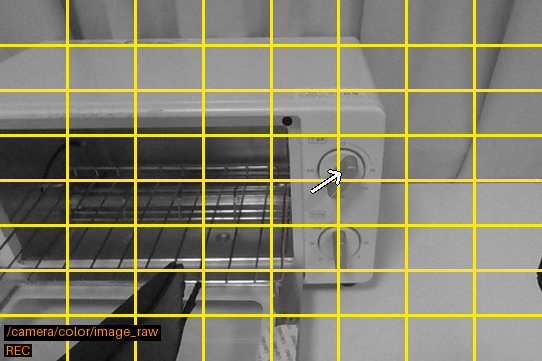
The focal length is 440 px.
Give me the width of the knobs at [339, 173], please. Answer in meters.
0.034 metres
